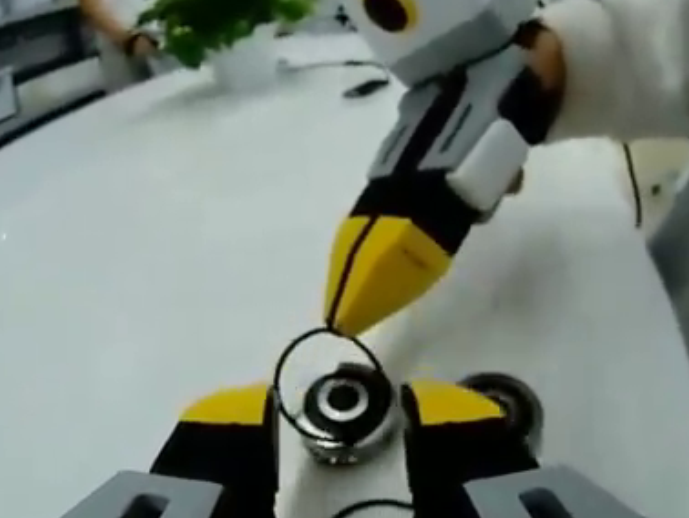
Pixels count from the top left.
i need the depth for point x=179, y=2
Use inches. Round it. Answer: I'd say 21 inches.
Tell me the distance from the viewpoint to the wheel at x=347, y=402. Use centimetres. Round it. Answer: I'd say 14 centimetres.
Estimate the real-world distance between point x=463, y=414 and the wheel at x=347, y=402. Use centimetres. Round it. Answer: They're about 6 centimetres apart.
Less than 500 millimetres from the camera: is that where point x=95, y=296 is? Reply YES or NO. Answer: YES.
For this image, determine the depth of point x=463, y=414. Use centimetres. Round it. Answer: 9 centimetres or so.
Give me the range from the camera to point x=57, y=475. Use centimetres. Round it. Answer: Point x=57, y=475 sits about 12 centimetres away.
